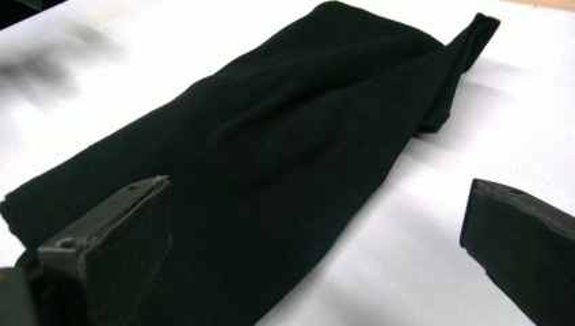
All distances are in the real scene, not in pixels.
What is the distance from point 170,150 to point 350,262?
15.0 cm

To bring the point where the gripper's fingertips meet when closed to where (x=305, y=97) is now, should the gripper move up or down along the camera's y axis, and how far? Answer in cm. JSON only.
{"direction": "up", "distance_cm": 5.9}

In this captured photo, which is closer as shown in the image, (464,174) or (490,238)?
(490,238)

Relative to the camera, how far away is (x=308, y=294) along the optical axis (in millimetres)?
160

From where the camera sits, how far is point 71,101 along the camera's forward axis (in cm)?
30.7

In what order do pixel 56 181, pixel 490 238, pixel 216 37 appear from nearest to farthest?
pixel 490 238, pixel 56 181, pixel 216 37

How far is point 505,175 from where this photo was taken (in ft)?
0.595

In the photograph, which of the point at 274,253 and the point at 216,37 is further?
the point at 216,37

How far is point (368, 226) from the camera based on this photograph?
0.177m

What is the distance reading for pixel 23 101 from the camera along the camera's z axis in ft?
1.057

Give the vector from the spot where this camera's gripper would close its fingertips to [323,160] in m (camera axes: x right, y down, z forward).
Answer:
(0.016, -0.008, 0.091)

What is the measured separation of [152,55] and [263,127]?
0.204 metres

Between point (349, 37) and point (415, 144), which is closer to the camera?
point (415, 144)

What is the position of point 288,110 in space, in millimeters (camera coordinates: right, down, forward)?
(1, -41, 231)

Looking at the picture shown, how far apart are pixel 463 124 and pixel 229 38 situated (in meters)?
0.251

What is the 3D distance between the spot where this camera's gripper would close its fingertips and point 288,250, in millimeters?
76

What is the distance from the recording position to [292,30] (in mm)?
299

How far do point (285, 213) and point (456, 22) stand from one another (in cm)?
25.7

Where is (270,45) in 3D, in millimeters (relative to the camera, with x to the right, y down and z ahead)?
(-16, -116, 292)

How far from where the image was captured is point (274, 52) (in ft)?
0.942

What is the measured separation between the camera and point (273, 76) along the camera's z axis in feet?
0.795

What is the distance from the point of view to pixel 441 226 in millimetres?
169

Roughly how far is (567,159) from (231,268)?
21.5cm

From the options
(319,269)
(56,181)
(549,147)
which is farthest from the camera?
(56,181)

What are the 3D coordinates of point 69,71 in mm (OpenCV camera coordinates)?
(-257, -108, 346)

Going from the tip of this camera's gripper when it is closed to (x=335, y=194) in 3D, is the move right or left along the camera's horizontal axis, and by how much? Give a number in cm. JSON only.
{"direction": "right", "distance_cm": 2.2}

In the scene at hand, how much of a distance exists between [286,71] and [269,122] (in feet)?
0.165
